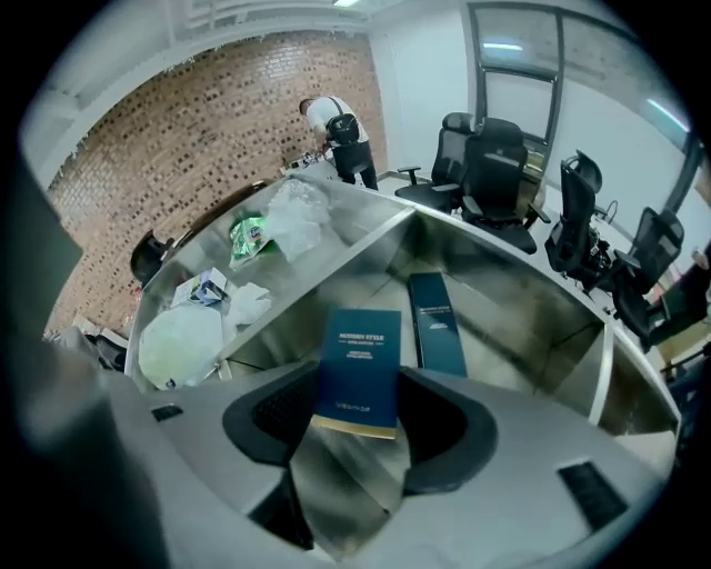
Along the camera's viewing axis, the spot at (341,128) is forty-two inches out.
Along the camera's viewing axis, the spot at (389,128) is eighty inches out.
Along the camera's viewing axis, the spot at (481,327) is six inches out.
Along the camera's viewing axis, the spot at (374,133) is eighty inches out.
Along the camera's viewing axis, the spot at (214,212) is eighteen inches out.
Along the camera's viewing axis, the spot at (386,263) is seven inches out.
